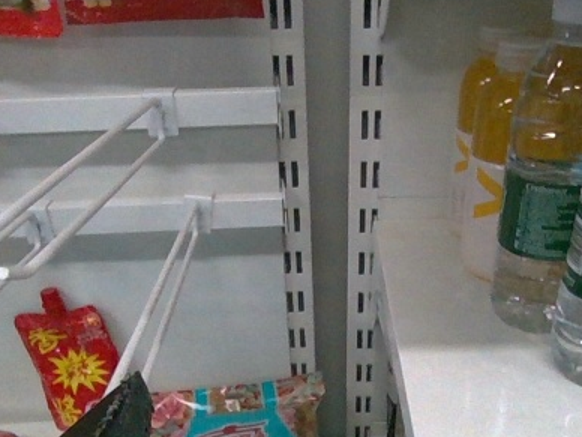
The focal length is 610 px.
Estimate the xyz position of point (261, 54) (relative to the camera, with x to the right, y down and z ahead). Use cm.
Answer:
(-2.4, -13.9, 53.0)

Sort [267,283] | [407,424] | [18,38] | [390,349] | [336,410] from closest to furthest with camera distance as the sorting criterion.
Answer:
[407,424] → [390,349] → [18,38] → [267,283] → [336,410]

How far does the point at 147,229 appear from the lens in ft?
1.85

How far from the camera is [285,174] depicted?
58.6cm

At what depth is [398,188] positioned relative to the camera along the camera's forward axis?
0.58 m

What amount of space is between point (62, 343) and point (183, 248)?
0.546ft

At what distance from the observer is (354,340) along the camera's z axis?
0.66m

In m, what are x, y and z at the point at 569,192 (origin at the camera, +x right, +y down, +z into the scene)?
(0.172, -0.016, 0.363)

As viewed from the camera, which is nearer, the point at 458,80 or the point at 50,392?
the point at 458,80

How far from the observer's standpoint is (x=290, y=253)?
61.9 cm

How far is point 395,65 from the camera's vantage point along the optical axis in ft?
1.74

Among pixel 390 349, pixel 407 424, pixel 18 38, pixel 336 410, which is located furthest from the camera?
pixel 336 410

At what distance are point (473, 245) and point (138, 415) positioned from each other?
0.41 metres

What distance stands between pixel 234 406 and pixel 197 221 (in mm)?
218

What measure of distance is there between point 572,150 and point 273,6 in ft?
0.93

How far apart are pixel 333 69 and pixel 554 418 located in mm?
349

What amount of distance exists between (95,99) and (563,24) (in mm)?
362

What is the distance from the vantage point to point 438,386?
368 millimetres

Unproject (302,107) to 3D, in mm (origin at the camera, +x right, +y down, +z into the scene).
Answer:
(11, -100, 556)

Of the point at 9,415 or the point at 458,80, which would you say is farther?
the point at 9,415

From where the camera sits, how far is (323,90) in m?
0.56

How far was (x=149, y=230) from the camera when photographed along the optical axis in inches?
22.26

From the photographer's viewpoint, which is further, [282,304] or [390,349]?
[282,304]
